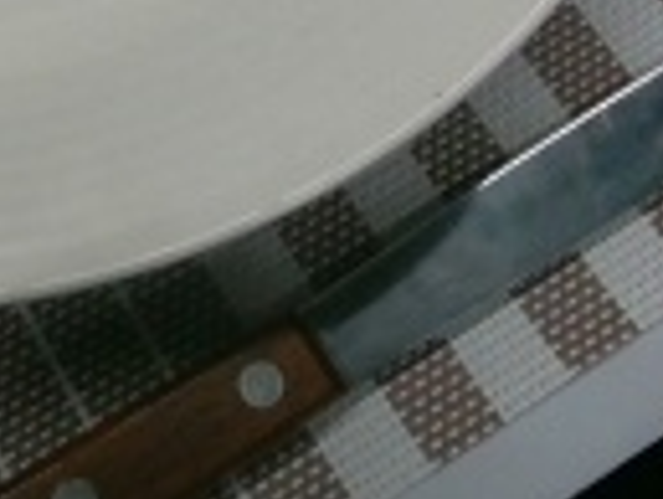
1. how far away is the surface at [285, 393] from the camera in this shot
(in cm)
14.3 cm
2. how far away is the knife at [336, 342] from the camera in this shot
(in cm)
15.2 cm
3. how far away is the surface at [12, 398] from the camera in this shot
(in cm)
15.0 cm
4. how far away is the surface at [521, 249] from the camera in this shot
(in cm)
15.6 cm
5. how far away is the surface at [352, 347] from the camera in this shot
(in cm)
15.2 cm
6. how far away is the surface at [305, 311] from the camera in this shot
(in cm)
15.3 cm
